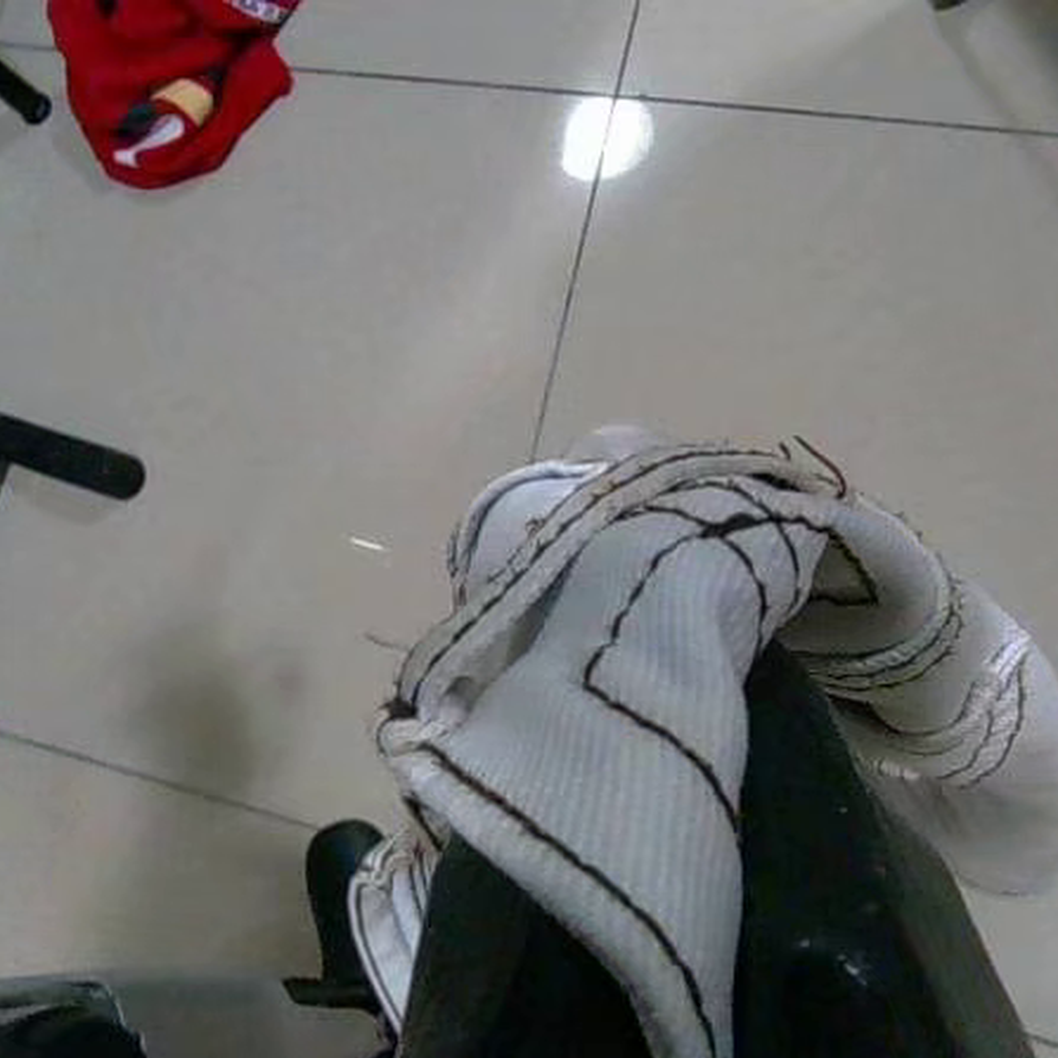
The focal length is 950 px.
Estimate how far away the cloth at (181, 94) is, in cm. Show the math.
Real size ≈ 16.3 cm
Edge pixels: (69, 94), (280, 94)
Size in pixels = 280 - 69 = 211 px
Distance = focal length × real size / size in pixels = 950 × 16.3 / 211 = 73.4 cm
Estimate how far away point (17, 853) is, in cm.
72.0
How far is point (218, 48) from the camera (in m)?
0.724
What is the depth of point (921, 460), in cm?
61.3
